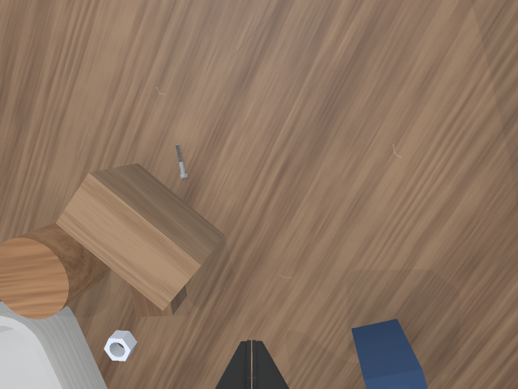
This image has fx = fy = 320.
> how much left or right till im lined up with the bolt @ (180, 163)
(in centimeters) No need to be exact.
5 to the left
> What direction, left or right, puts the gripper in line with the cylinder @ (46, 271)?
left
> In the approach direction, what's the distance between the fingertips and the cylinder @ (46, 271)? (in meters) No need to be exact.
0.06
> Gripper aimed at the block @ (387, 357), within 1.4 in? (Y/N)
N.
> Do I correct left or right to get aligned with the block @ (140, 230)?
left
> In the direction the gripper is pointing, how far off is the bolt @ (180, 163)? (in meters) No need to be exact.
0.09
